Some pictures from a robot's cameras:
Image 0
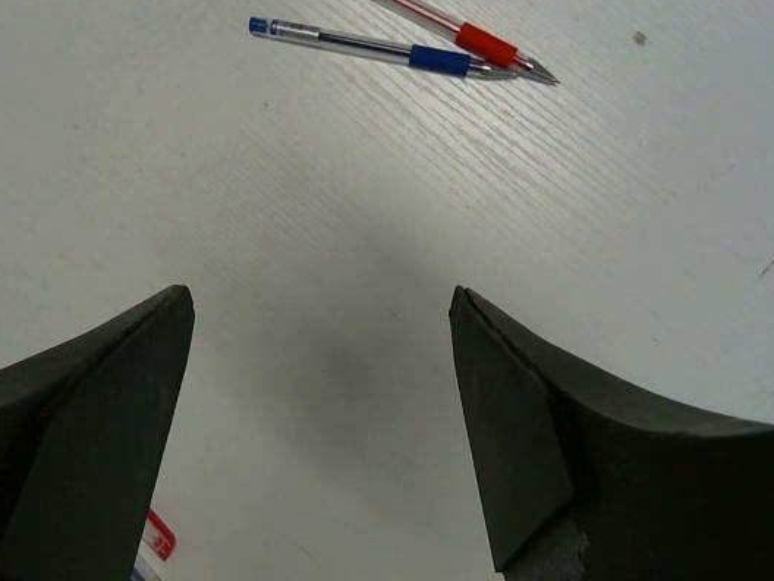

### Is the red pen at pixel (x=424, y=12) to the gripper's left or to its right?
right

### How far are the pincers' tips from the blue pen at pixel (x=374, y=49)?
178 mm

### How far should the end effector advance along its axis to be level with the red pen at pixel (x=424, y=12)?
181 mm

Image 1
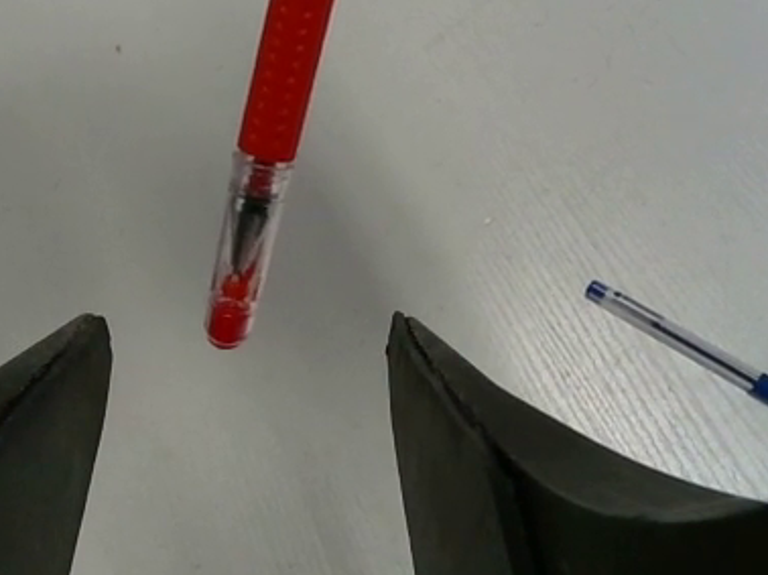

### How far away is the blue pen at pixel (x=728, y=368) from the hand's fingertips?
305 mm

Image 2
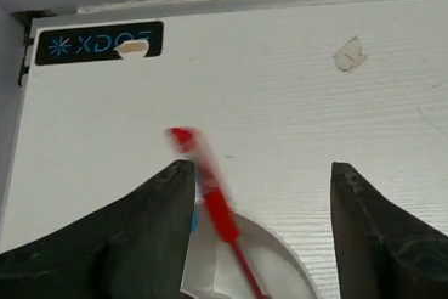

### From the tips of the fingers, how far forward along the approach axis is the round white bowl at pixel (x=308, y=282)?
35 mm

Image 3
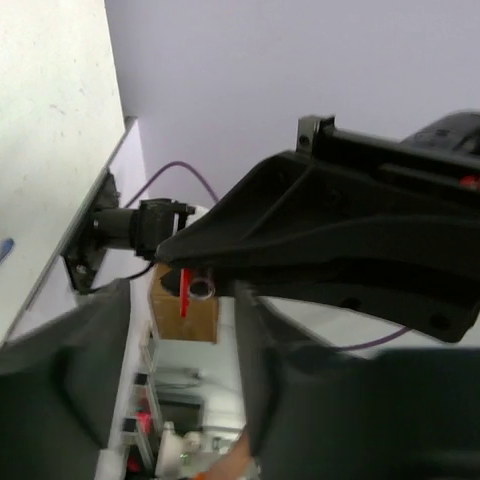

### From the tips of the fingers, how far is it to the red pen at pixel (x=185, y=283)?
8 mm

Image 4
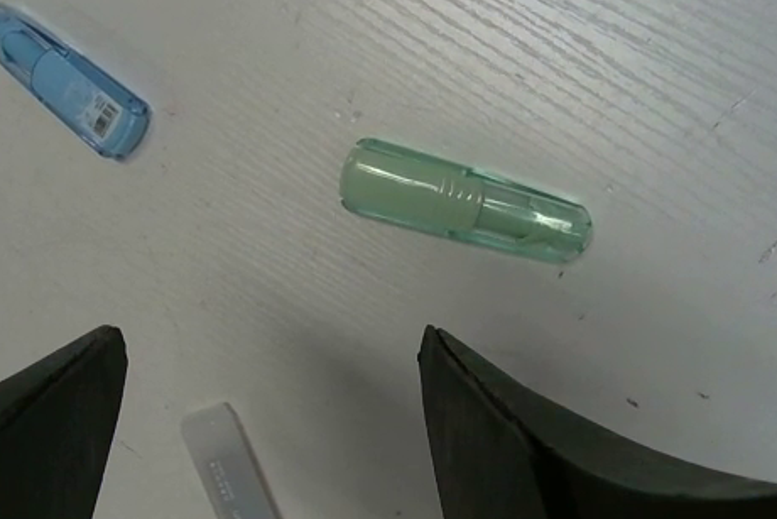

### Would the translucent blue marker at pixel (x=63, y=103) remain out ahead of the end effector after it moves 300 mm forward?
nope

